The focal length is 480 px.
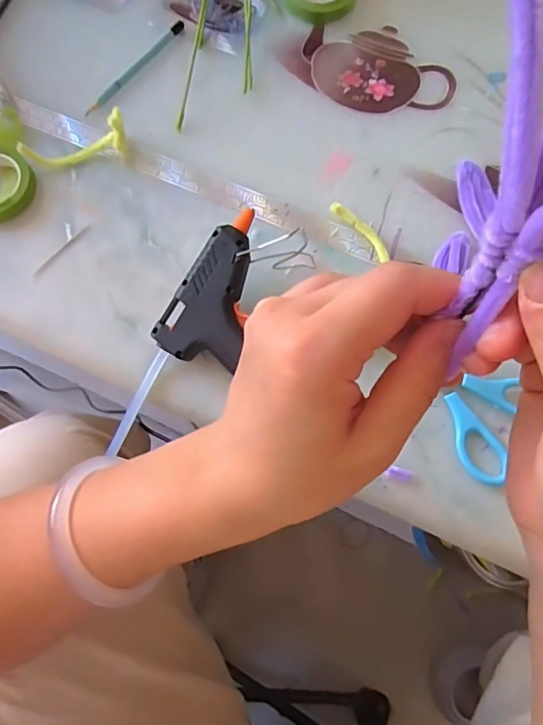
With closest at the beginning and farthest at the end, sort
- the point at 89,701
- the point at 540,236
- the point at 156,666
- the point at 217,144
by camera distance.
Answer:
the point at 540,236, the point at 89,701, the point at 156,666, the point at 217,144

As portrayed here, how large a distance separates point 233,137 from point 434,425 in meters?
0.287

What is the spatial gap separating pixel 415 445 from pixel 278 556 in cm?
48.3

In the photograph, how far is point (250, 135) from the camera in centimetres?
40.9

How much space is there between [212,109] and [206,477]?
0.342 metres

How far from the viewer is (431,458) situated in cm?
32.3

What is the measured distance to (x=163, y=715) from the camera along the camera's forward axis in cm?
36.0

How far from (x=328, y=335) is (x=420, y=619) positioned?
0.673 meters

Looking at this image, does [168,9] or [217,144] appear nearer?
[217,144]

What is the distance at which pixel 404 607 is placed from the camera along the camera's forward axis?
0.688m

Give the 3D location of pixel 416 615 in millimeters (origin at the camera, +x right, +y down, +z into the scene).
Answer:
(206, 360, 679)

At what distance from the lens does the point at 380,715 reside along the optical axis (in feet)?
2.104

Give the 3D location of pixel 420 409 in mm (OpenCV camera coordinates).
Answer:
(53, 17, 171)

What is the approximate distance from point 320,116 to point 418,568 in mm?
610

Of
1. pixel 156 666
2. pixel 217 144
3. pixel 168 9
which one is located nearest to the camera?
pixel 156 666

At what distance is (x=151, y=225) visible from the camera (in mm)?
379

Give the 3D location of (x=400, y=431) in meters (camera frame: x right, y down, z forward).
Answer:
(0.045, 0.025, 0.169)

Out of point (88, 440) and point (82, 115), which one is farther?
point (82, 115)

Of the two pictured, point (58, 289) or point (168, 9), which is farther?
point (168, 9)

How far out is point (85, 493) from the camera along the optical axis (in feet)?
0.711

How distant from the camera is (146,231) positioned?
378 mm

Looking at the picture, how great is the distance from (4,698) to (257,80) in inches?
19.53

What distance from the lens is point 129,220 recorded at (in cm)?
38.1
